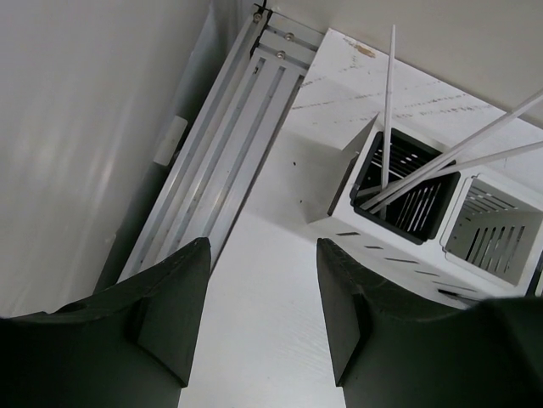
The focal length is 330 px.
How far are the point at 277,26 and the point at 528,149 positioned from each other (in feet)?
1.145

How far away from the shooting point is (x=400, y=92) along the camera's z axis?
0.443 meters

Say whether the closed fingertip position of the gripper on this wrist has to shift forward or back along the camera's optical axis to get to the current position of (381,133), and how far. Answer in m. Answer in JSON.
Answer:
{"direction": "forward", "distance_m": 0.146}

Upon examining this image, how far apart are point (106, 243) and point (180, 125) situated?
0.195m

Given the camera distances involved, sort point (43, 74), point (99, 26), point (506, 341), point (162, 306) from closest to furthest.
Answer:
point (506, 341) → point (162, 306) → point (43, 74) → point (99, 26)

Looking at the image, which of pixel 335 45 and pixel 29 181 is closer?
pixel 29 181

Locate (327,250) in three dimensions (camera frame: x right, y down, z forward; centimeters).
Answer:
(2.0, 1.5, 12.2)

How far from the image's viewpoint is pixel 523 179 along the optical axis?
442 millimetres

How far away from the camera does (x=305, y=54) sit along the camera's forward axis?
453 millimetres

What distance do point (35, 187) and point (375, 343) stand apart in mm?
401

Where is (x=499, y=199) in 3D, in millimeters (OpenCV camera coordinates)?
(217, -9, 317)

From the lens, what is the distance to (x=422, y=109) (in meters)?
0.443

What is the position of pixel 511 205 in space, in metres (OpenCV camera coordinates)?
(0.229, -0.003, 0.317)

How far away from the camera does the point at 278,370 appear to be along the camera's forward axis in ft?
1.285

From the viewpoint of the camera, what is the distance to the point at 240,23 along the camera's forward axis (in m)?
0.480

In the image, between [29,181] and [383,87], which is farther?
[383,87]

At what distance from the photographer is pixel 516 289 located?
0.290 m

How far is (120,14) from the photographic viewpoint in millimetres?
393

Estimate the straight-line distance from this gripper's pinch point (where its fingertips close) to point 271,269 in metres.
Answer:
0.262

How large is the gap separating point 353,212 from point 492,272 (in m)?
0.165

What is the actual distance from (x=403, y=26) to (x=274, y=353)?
42.1 cm

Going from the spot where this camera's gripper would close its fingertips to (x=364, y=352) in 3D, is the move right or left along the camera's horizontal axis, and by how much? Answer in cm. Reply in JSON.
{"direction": "right", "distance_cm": 2.6}

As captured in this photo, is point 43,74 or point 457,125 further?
point 457,125

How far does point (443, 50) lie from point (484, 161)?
0.673 ft

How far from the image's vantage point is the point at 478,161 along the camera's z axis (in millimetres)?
279

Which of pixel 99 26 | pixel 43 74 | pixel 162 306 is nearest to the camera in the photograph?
pixel 162 306

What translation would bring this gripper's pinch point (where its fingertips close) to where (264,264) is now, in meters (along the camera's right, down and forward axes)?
(-0.006, 0.052, 0.255)
